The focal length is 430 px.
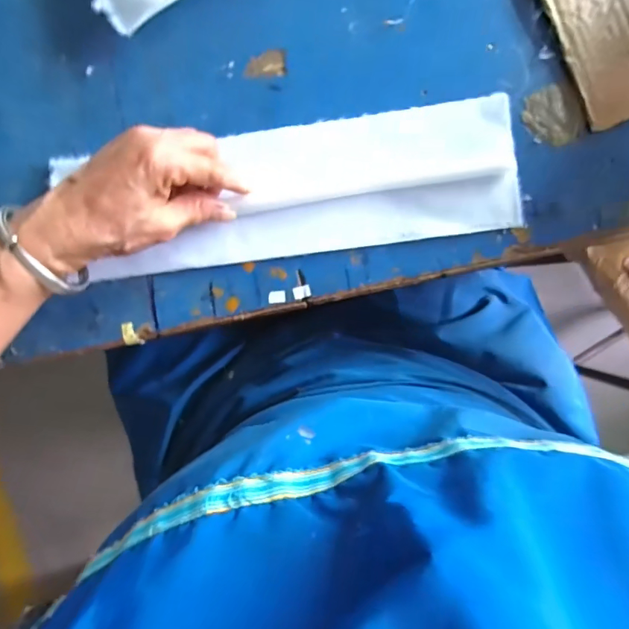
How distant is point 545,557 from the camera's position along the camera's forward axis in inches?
5.96

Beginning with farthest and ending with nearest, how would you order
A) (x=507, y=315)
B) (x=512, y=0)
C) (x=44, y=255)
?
(x=507, y=315) > (x=512, y=0) > (x=44, y=255)

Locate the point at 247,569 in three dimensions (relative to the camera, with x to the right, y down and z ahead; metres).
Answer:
(-0.027, 0.099, 0.173)

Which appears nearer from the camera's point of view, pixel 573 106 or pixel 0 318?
pixel 0 318

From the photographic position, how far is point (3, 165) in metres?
0.31

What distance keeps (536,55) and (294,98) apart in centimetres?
17.1

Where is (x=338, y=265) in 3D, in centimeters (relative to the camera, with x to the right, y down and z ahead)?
(1.7, -3.6, 31.1)

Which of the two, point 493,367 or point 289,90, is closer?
point 289,90

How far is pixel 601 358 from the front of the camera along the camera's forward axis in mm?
857

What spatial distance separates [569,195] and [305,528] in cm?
27.6

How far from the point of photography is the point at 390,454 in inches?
8.29

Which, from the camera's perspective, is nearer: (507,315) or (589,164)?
(589,164)

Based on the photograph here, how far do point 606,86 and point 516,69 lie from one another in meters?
0.06

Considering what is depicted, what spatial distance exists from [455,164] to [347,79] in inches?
3.94

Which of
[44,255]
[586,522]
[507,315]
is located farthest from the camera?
[507,315]

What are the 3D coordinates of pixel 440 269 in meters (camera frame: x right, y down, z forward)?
(0.091, -0.033, 0.310)

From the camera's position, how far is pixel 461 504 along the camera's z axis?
0.16m

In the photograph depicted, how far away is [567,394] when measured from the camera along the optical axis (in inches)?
14.03

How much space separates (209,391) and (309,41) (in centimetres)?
29.8

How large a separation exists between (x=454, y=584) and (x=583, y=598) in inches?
1.94

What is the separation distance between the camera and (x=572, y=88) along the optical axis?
11.55 inches

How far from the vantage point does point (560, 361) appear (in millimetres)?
366

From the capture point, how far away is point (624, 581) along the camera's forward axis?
152 mm
